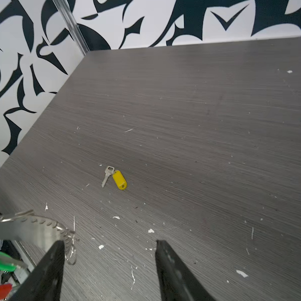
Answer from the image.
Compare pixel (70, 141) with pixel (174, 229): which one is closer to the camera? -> Pixel (174, 229).
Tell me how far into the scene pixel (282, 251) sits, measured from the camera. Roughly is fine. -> About 28 cm.
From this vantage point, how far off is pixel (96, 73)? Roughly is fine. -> About 65 cm.
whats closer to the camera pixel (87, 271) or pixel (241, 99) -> Pixel (87, 271).
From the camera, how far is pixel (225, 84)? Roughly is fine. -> About 46 cm.
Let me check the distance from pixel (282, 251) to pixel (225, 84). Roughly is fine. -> About 33 cm.
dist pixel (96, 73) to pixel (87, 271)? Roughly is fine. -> About 63 cm.
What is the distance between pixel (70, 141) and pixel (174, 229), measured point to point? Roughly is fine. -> About 38 cm.
